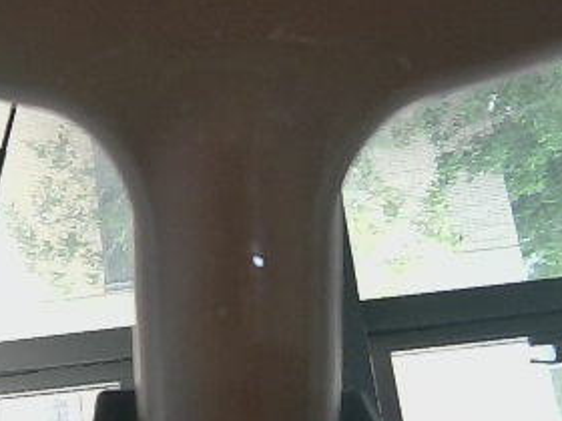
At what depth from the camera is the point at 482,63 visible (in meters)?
0.143

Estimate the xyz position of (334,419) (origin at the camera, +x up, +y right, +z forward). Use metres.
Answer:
(-0.029, 0.007, 0.132)

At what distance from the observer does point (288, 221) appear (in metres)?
0.129

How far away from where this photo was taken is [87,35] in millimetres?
141

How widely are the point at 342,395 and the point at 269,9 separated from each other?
61 mm

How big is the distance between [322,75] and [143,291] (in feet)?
0.134

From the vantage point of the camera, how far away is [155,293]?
0.421ft

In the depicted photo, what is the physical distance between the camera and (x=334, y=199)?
5.35 inches

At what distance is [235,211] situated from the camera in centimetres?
12.7

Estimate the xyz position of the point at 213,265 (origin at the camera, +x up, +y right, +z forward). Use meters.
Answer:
(-0.007, -0.009, 0.126)

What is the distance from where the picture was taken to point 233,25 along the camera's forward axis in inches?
5.61

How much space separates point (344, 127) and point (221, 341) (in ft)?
0.117

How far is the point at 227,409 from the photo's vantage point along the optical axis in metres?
0.123

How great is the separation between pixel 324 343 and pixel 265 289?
0.039ft

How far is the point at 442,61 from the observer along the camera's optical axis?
5.60 inches

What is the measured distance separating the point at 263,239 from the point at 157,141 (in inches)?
0.83

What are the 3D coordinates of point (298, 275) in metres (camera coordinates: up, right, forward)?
(-0.009, 0.002, 0.128)

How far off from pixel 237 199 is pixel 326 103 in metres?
0.020
